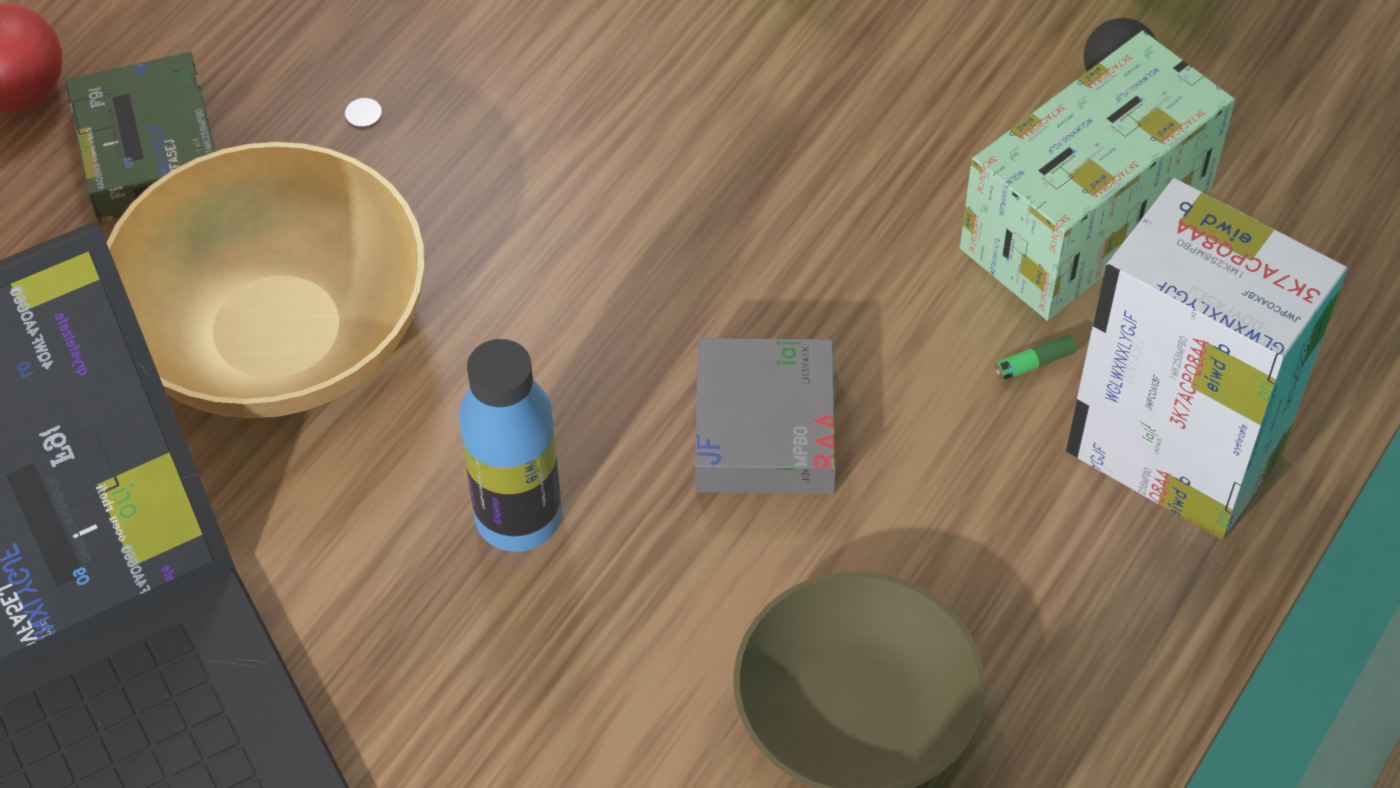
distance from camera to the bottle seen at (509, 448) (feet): 3.9
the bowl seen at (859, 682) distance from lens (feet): 4.0
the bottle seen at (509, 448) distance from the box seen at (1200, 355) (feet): 1.1
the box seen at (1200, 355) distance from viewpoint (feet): 3.8
